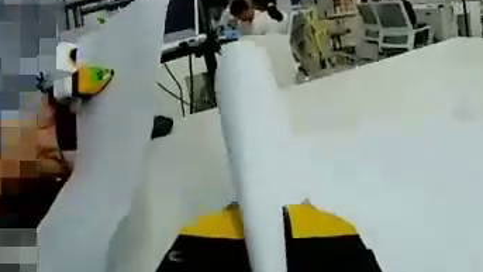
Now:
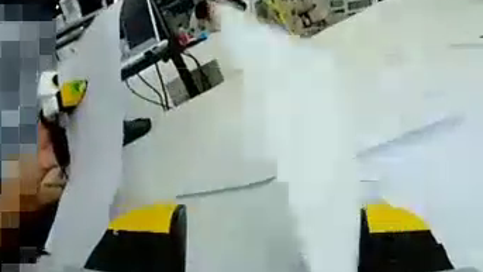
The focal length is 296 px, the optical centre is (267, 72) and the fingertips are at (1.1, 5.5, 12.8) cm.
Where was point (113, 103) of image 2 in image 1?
[146, 99]
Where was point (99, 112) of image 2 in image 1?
[121, 110]
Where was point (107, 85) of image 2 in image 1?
[138, 76]
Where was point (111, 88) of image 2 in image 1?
[144, 80]
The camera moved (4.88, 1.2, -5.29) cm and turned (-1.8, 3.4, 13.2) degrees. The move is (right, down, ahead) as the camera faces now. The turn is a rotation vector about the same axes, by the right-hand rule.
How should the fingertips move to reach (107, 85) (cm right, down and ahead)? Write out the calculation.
Same point in image 1: (138, 76)
Lens distortion: too large to triangulate
Depth by eye ≈ 29.1 cm
Right of the camera ≈ -17.6 cm
Down from the camera ≈ 1.3 cm
Offset = (right, down, depth) - fingertips = (-17.6, 1.3, 29.1) - (1.1, 5.5, 12.8) = (-18.7, -4.2, 16.3) cm
Between the fingers? no
